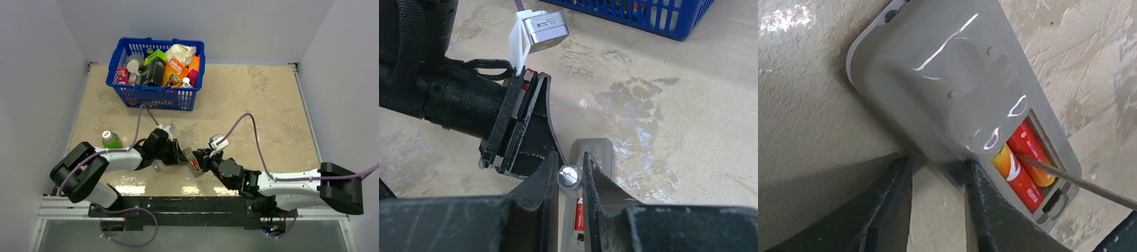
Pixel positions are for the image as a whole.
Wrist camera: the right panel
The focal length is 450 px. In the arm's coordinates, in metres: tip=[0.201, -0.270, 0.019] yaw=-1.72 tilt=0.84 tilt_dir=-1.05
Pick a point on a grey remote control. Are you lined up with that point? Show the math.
Grey remote control: pixel (943, 64)
Where the gripper would land if it went straight down: (936, 170)
Offset right in the image ≈ -0.005 m
Offset up in the image ≈ 0.040 m
Image right, in the arm's axes = (cos(yaw), sin(yaw)) = (cos(-1.72), sin(-1.72)) = (-0.149, -0.989)
Image up, in the arm's axes = (-sin(yaw), cos(yaw)) = (0.989, -0.149)
Move = offset right * image right + offset up * image up = -0.005 * (-0.149, -0.989) + 0.040 * (0.989, -0.149) = (0.040, -0.001) m
Target = tip + move = (0.201, -0.270) + (0.040, -0.001) = (0.241, -0.271) m
Length of the move = sqrt(0.040^2 + (-0.001)^2) = 0.040 m
Lined up (within 0.02 m)? 0.040 >= 0.02, so no
